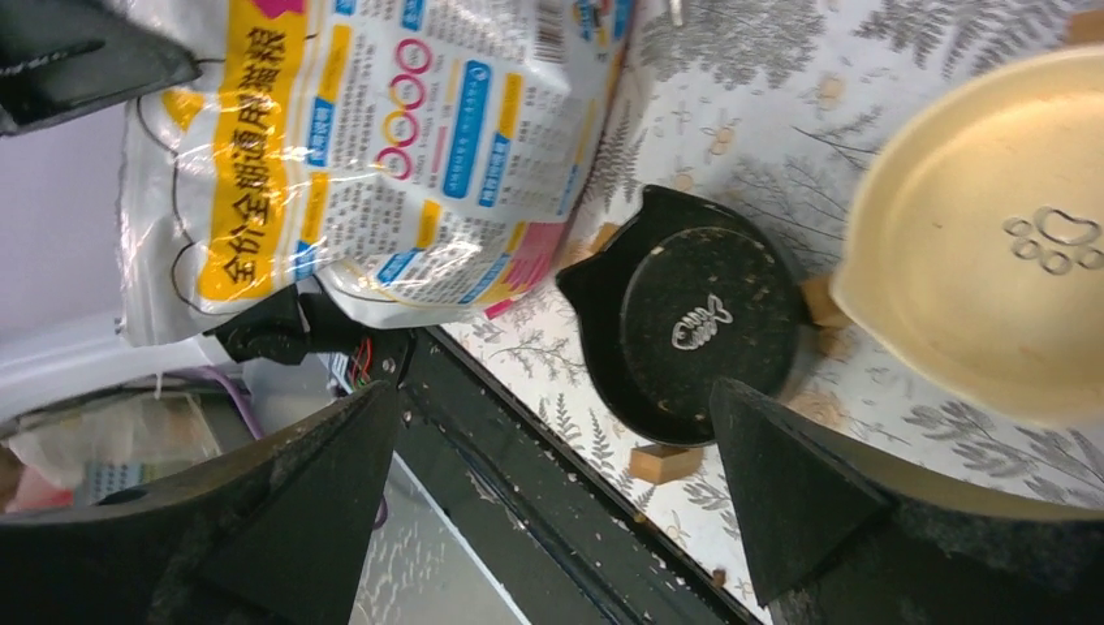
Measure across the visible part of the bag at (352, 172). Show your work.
Physical span ≈ 25.5 cm
Opposite edges: (123, 172), (586, 172)
Span in pixels = 586 - 123 = 463 px
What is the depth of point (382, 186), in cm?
28.8
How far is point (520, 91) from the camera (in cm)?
29.5
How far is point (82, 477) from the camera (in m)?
0.801
